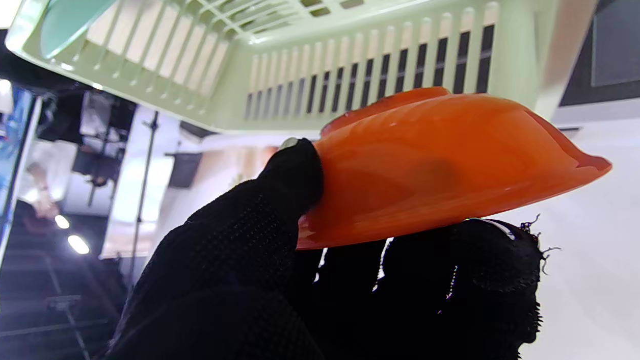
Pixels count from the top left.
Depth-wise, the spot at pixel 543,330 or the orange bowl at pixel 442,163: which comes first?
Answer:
the orange bowl at pixel 442,163
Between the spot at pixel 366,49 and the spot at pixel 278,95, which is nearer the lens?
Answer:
the spot at pixel 366,49
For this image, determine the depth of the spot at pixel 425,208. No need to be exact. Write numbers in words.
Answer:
nine centimetres
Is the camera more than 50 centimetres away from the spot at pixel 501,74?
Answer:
no
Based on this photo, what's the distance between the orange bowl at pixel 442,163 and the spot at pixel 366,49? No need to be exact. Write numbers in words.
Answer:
thirty centimetres
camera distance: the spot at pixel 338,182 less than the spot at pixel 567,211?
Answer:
yes
